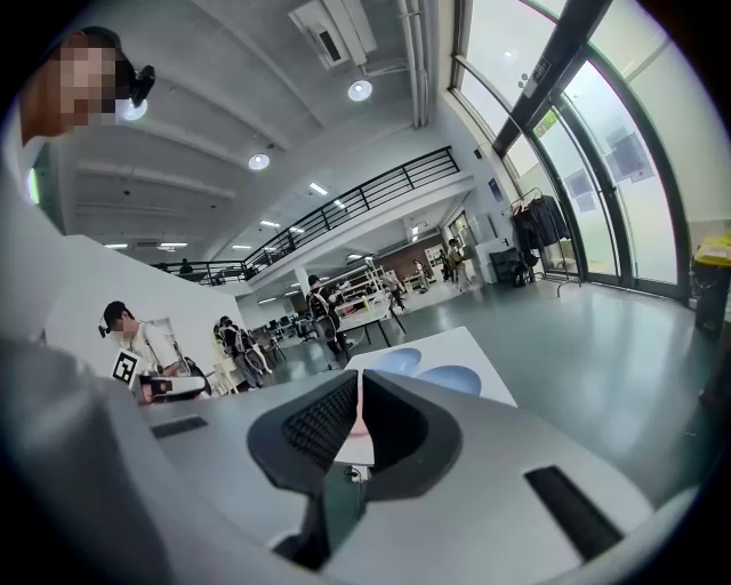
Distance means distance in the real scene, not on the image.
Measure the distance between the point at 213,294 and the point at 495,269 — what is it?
6.679m

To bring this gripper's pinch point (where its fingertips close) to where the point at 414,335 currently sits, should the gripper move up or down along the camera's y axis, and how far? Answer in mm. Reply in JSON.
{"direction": "down", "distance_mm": 778}

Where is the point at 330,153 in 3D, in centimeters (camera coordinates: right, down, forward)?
(-86.9, -355.4, 383.2)

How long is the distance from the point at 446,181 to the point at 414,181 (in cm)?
85.9

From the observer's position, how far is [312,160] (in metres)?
3.908

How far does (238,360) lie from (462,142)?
21.933 ft

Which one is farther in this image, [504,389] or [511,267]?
[511,267]

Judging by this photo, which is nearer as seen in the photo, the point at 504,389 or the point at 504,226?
the point at 504,389

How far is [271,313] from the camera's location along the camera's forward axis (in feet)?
19.300

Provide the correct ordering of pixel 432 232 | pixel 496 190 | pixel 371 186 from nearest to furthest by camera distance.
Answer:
pixel 496 190, pixel 371 186, pixel 432 232

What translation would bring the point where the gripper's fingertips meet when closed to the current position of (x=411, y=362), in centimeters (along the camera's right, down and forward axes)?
(23.0, 29.1, 64.7)

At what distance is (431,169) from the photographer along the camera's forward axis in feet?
12.682

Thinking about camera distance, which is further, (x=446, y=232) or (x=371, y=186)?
(x=446, y=232)

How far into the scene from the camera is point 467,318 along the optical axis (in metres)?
2.666

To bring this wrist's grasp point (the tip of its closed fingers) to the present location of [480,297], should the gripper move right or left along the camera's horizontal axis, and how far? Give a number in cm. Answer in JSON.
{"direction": "right", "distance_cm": 247.9}

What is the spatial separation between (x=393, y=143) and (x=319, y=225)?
3.257 meters

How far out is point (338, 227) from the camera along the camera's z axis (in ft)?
14.515

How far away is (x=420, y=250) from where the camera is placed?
5842 mm

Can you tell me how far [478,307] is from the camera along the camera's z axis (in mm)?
2834

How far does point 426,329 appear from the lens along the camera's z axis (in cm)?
295.5

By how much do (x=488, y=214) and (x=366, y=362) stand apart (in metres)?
4.488

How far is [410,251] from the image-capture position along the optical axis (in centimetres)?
598.2

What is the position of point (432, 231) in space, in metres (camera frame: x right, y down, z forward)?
(2.416, -2.031, 5.709)

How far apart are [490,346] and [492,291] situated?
7.044 feet

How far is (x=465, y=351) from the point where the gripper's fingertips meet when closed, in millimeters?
733

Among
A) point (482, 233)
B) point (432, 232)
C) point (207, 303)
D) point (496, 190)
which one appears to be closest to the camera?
point (496, 190)

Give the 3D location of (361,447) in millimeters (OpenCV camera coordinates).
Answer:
(-7, 454, 393)
